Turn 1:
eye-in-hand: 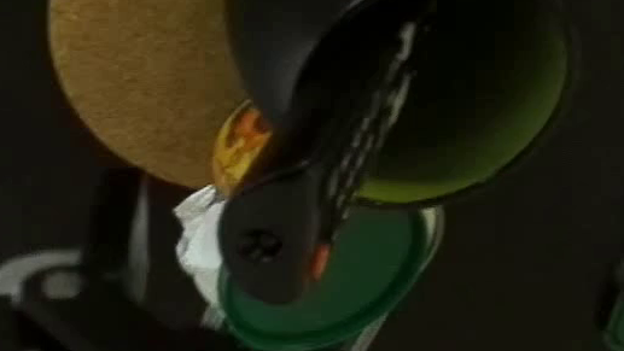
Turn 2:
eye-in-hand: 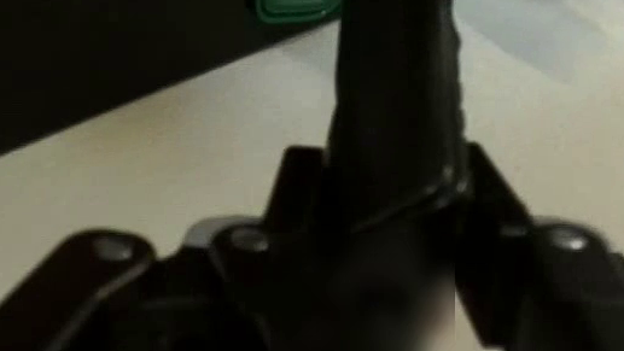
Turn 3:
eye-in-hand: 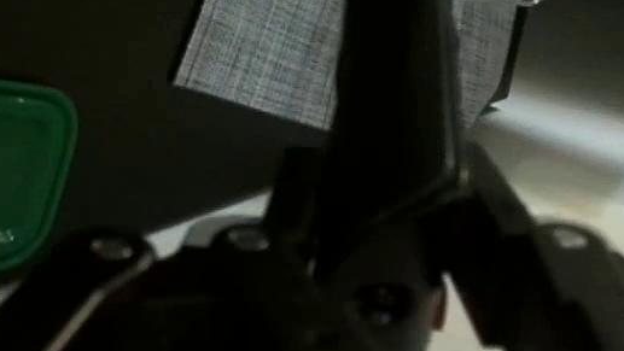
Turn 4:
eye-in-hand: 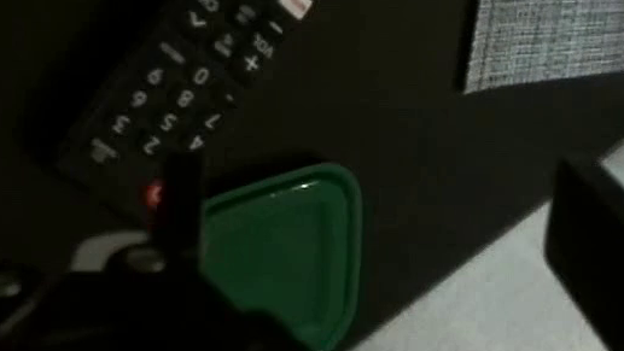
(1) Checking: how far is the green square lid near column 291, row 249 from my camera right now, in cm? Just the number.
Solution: 34
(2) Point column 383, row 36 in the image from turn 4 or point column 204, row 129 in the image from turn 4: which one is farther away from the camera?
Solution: point column 383, row 36 in the image from turn 4
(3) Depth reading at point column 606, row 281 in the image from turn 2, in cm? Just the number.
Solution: 13
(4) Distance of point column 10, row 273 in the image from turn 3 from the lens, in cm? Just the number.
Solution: 42
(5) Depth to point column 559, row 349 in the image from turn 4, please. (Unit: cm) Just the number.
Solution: 38
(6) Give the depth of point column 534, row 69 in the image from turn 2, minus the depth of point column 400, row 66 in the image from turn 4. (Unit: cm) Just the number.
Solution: 32
